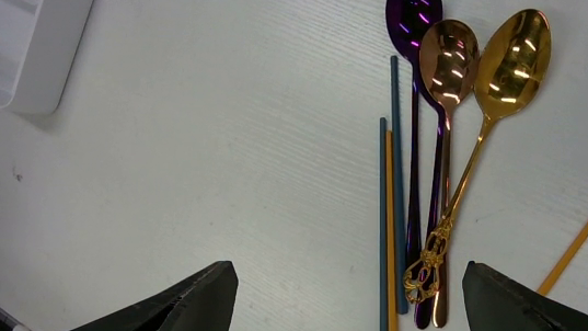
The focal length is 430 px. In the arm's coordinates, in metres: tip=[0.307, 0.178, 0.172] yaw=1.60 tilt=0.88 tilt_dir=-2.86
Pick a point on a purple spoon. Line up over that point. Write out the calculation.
Purple spoon: pixel (414, 3)
Where the gripper would land: (417, 238)
Gap right in the picture ≈ 0.002 m
Gap up in the picture ≈ 0.156 m
Picture right, in the arm's axes = (cos(yaw), sin(yaw)) = (cos(1.60), sin(1.60)) = (-0.029, 1.000)
Picture up, in the arm's axes = (-sin(yaw), cos(yaw)) = (-1.000, -0.029)
Move = gap right × picture right + gap up × picture up = 0.002 × (-0.029, 1.000) + 0.156 × (-1.000, -0.029) = (-0.156, -0.003) m
New position = tip + move = (0.307, 0.178) + (-0.156, -0.003) = (0.151, 0.175) m
Distance to move = √((-0.156)² + (-0.003)²) = 0.156 m
Lined up already (within 0.02 m)? 0.156 ≥ 0.02, so no
